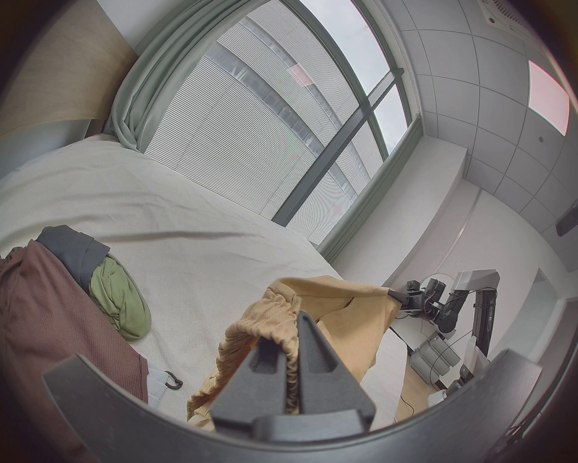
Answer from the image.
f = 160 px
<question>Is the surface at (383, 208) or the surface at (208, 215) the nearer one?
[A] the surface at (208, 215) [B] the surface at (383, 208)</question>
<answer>A</answer>
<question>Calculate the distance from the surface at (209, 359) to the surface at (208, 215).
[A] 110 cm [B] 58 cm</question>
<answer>B</answer>
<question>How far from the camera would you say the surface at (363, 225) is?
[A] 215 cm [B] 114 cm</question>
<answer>A</answer>
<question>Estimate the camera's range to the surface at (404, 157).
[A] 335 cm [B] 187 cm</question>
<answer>B</answer>
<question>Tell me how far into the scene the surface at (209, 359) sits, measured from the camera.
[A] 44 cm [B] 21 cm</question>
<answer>B</answer>
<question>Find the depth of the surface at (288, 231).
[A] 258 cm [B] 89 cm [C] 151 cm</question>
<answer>C</answer>
